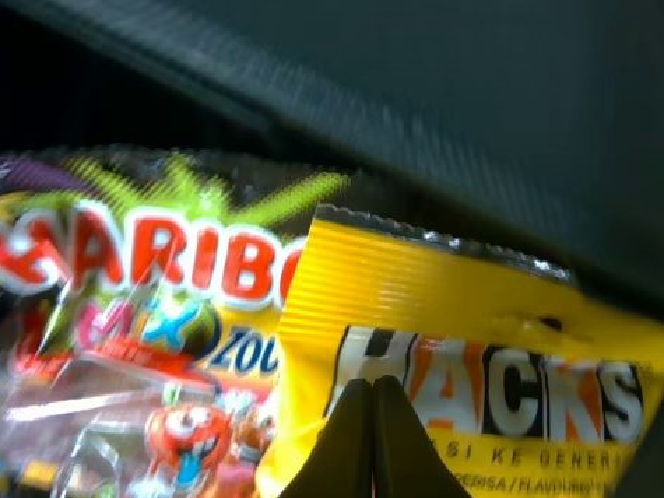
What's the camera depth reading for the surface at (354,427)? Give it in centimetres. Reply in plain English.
About 7 cm.

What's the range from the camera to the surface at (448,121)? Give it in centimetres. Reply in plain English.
Its depth is about 12 cm.

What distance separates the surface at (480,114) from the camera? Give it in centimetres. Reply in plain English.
That's 12 cm.

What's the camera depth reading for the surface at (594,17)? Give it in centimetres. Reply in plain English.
It's 11 cm away.

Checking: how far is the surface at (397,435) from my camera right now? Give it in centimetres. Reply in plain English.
7 cm from the camera.

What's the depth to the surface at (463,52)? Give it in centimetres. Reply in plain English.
12 cm from the camera.

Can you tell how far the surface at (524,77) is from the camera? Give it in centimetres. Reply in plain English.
I'd estimate 12 cm.

